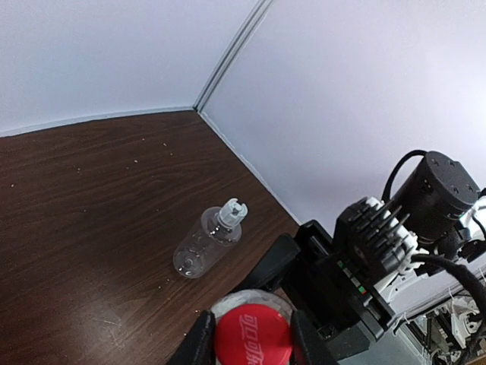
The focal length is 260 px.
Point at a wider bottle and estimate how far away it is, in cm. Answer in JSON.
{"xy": [201, 249], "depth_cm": 37.9}
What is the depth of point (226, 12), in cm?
60.1
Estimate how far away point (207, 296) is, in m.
0.43
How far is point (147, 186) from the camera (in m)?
0.52
